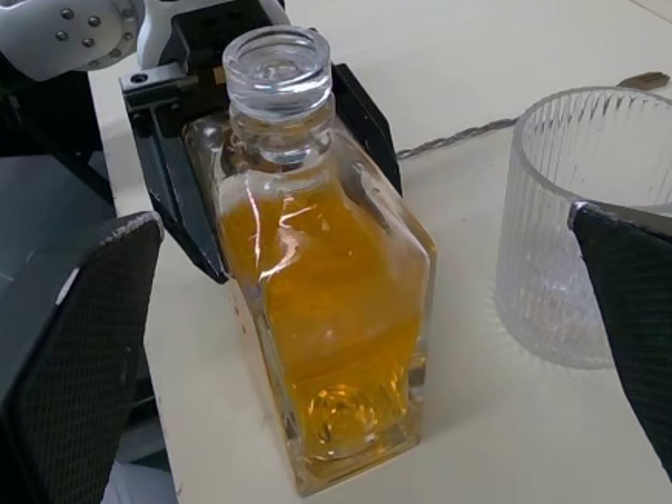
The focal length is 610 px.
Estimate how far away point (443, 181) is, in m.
0.326
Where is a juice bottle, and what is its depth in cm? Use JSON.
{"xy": [329, 256], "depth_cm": 15.7}
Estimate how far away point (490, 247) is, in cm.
29.2
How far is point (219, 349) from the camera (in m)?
0.264
